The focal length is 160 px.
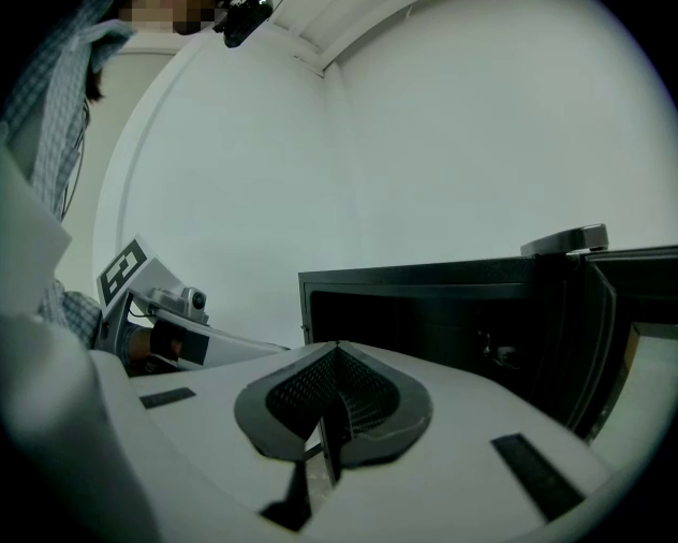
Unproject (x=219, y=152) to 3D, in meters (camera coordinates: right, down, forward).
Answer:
(-0.422, -0.414, 0.412)

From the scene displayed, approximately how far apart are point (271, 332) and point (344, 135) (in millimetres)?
1023

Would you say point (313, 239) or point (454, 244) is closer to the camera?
point (454, 244)

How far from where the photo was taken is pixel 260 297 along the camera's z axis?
0.523 metres

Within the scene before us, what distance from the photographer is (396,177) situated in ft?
1.935

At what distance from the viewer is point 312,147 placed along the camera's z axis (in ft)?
2.256

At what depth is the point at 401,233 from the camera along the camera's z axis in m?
0.606

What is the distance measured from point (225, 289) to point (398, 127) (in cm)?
92.8

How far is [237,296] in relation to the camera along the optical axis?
47.2 centimetres

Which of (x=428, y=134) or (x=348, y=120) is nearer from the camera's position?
(x=428, y=134)

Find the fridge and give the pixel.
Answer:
(446, 317)

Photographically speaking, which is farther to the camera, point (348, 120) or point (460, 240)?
point (348, 120)

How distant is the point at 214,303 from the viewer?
0.421 metres

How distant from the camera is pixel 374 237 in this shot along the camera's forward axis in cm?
68.7

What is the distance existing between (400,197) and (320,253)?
408 millimetres

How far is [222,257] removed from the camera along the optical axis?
0.444m

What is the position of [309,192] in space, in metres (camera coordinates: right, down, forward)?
(-0.131, -0.351, 0.671)

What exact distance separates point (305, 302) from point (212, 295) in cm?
35.5
